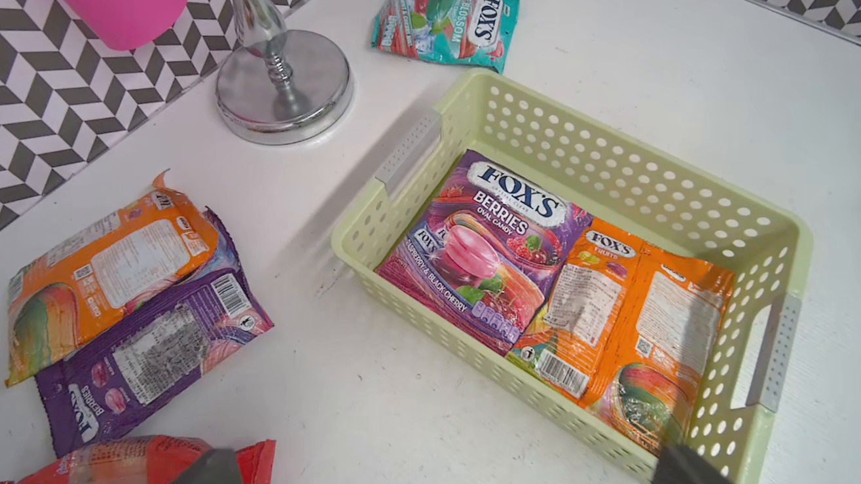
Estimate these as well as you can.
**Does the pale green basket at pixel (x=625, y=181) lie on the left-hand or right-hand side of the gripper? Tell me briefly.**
For the pale green basket at pixel (x=625, y=181), it's right.

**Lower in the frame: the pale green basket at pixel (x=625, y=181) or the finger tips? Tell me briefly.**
In the frame, the finger tips appear lower than the pale green basket at pixel (x=625, y=181).

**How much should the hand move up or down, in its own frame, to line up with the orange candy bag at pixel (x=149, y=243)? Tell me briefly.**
It's 3.9 inches down.

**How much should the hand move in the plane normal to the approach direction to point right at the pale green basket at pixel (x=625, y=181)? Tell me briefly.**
Shift 6.8 inches to the right and 2.5 inches down.

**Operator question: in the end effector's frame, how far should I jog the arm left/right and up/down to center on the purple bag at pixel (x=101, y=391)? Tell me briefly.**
Shift 9.5 inches to the left and 6.9 inches down.

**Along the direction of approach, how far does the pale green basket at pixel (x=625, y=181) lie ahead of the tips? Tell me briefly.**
Something like 11.1 inches.

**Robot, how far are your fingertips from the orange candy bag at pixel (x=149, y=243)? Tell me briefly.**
About 13.5 inches straight-line.

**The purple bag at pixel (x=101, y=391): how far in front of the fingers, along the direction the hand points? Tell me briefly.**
6.8 inches or so.

